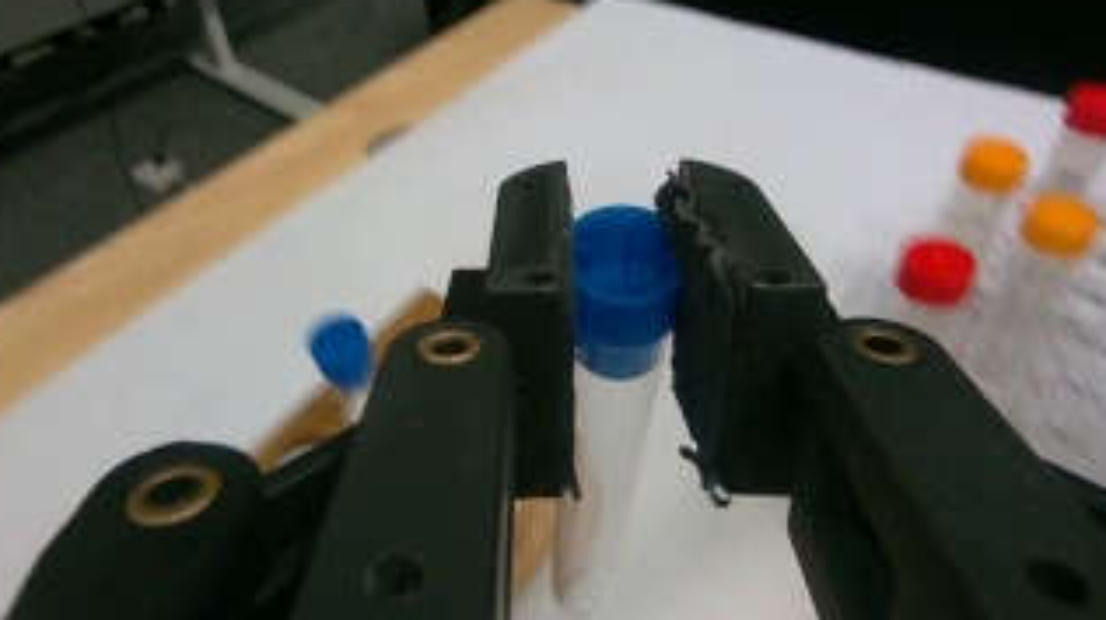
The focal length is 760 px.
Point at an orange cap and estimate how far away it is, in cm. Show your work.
Position in the image: (1062, 222)
Opposite edges: (1053, 255), (1068, 197)
Apparent span = √((1068 - 1053)² + (255 - 197)²) = 60 px
Actual span ≈ 2.0 cm
Distance from the camera = focal length × actual span / apparent span = 760 × 2.0 / 60 = 25.3 cm
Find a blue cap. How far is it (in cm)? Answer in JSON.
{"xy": [628, 281], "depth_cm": 8.9}
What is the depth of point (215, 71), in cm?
177.7
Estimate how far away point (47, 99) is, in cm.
178.2
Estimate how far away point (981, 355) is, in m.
0.26
